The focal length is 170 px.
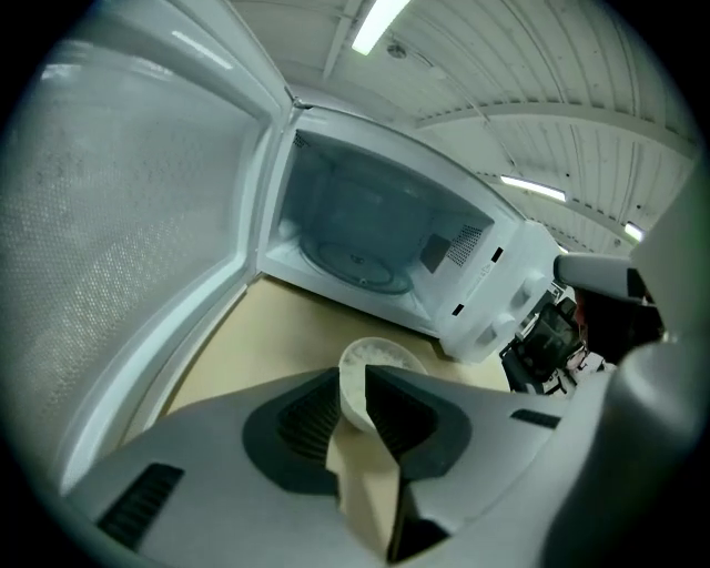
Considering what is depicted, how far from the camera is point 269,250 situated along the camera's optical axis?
237mm

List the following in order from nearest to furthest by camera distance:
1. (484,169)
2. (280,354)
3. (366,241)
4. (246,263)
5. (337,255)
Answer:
1. (280,354)
2. (246,263)
3. (337,255)
4. (366,241)
5. (484,169)

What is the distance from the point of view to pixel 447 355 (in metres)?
0.276

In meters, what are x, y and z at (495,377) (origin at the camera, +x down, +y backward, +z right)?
(0.201, -0.271, 0.305)

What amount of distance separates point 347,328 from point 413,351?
115 millimetres

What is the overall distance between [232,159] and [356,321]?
25.9 cm

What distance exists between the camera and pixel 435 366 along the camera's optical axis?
0.801ft

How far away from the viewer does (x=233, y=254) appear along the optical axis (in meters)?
0.178

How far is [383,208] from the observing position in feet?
1.290

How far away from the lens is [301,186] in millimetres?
284

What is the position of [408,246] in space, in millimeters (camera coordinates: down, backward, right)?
(-101, -426, 145)

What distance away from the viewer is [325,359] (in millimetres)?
190

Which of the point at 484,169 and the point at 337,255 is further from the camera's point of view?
the point at 484,169

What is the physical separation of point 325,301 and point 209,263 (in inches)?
6.95

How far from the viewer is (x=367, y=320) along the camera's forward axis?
277 millimetres

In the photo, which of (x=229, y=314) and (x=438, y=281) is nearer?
(x=229, y=314)

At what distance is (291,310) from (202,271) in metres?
0.128

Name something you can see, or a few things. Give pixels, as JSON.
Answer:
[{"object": "glass turntable", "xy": [356, 262]}, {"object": "bowl", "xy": [383, 357]}]
